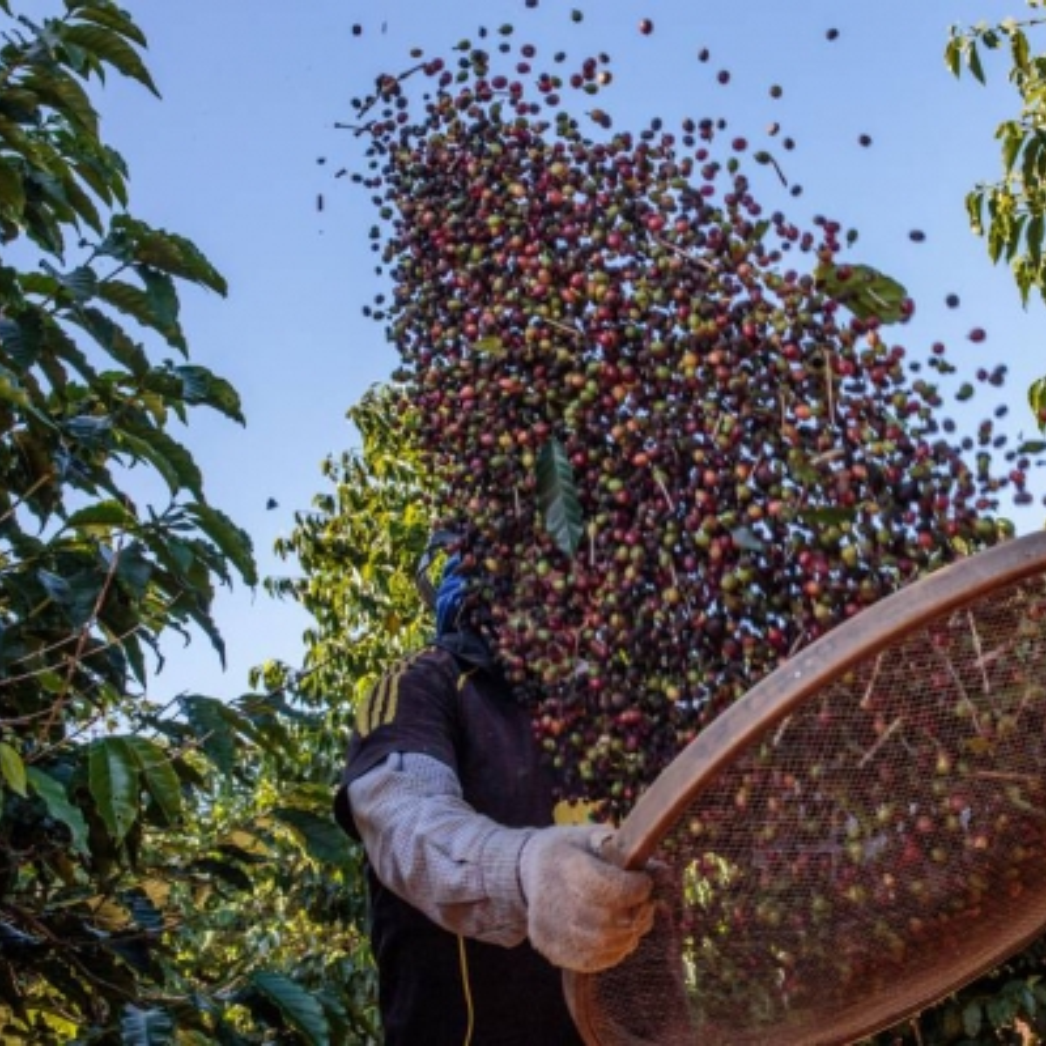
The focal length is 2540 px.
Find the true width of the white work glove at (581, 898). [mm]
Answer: 119 mm
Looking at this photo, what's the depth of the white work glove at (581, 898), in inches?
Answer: 78 in
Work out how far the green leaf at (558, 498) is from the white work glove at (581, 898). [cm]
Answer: 36 cm
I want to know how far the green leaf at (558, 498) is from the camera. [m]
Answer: 2.15 m
